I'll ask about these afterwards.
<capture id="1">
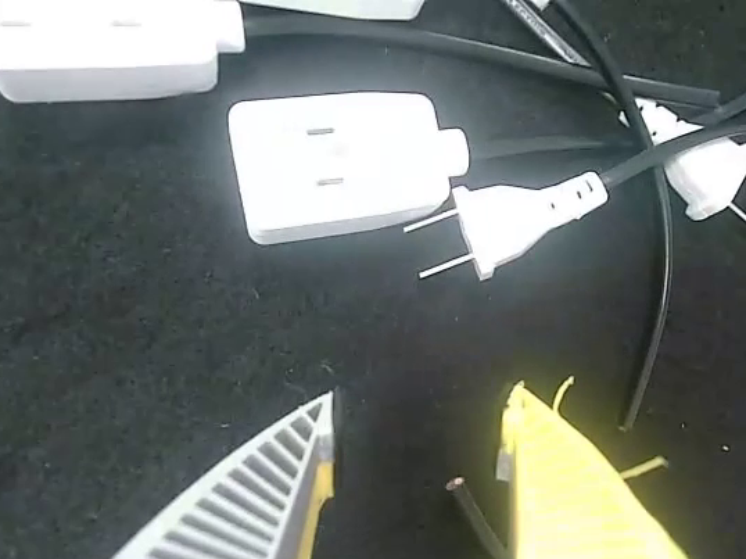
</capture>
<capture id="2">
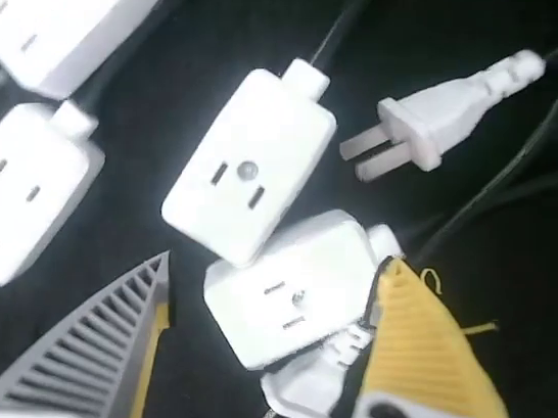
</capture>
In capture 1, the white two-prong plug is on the right.
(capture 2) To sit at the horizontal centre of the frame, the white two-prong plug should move left.
